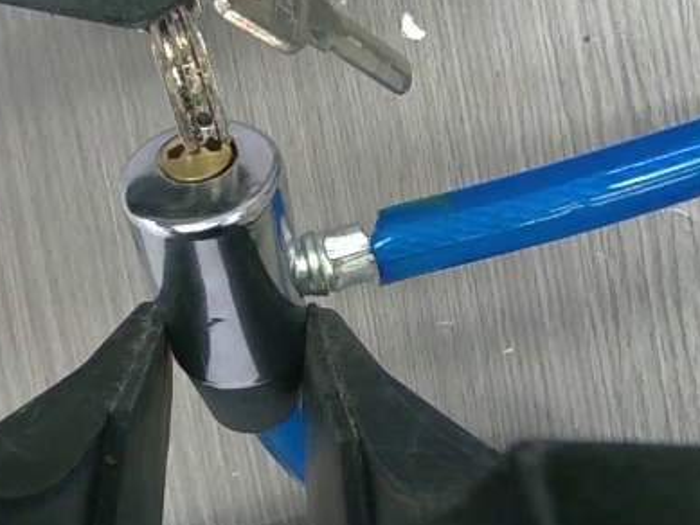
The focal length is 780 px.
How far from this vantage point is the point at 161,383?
125mm

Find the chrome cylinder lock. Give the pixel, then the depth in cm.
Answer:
(204,214), 10.4 cm

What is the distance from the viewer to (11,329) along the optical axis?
1.185 feet

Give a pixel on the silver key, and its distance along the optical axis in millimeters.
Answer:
(189, 92), 106 millimeters

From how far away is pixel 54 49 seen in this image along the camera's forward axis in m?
0.323

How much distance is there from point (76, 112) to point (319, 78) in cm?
11.5

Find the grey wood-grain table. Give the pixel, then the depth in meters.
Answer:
(654,418), 0.270 meters

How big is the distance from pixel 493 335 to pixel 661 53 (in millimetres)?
106

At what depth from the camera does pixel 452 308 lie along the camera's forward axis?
28.6cm

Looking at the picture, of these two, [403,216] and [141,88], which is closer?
[403,216]

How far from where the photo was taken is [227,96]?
0.300 m

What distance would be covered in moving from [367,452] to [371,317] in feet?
0.712

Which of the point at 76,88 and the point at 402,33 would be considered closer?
the point at 402,33

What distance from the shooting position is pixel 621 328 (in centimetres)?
26.8

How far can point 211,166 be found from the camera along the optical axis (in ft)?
0.360

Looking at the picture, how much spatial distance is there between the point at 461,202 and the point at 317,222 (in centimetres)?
17.2

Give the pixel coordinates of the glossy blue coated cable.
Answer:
[670, 159]

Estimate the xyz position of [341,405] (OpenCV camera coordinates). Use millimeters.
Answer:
(-1, 17, 95)

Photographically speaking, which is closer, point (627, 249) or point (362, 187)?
point (627, 249)

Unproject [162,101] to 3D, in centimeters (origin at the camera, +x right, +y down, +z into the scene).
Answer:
(-7.7, -6.6, 31.0)

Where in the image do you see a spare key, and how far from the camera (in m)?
(323, 20), 0.121 m

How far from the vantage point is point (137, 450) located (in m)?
0.100
